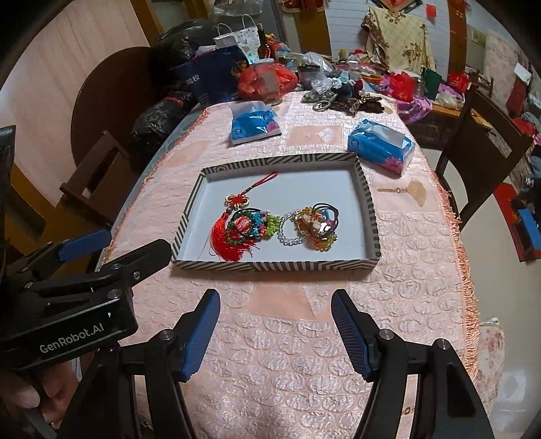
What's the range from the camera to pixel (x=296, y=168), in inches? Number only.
16.0
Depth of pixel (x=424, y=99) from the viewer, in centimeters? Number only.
112.3
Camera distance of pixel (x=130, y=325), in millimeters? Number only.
66
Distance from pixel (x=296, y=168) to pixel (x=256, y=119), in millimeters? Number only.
203
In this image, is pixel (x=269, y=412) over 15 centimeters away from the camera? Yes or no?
yes
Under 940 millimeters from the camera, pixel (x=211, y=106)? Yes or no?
yes
